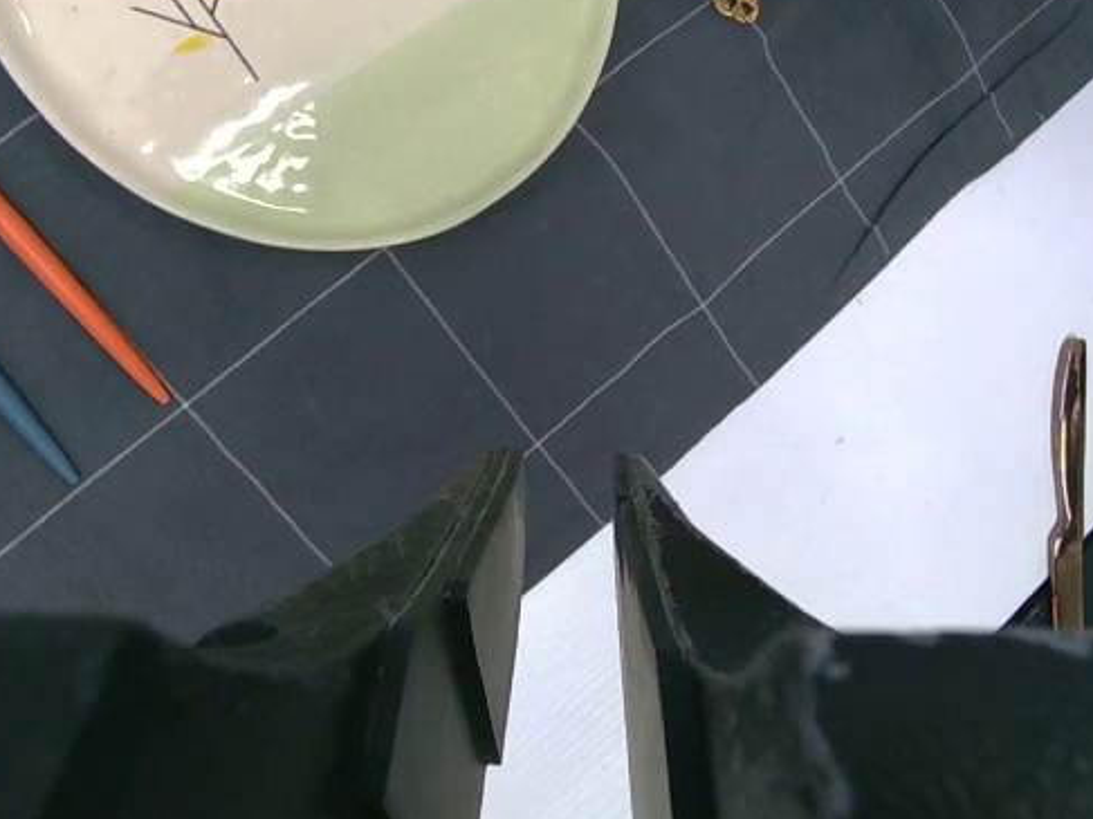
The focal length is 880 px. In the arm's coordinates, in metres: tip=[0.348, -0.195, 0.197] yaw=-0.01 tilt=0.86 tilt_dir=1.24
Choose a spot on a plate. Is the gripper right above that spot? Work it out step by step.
Plate: pixel (317, 34)
Spot straight below the gripper: (410, 372)
Offset right in the image ~ -0.031 m
Offset up in the image ~ 0.116 m
Image right, in the arm's axes = (cos(yaw), sin(yaw)) = (cos(-0.01), sin(-0.01)) = (1.000, -0.010)
Image up, in the arm's axes = (-sin(yaw), cos(yaw)) = (0.010, 1.000)
Move = offset right * image right + offset up * image up = -0.031 * (1.000, -0.010) + 0.116 * (0.010, 1.000) = (-0.030, 0.116) m
Target = tip + move = (0.348, -0.195) + (-0.030, 0.116) = (0.318, -0.079) m
Distance to move = sqrt((-0.030)**2 + 0.116**2) = 0.120 m
Lined up (within 0.02 m)? 0.120 >= 0.02, so no
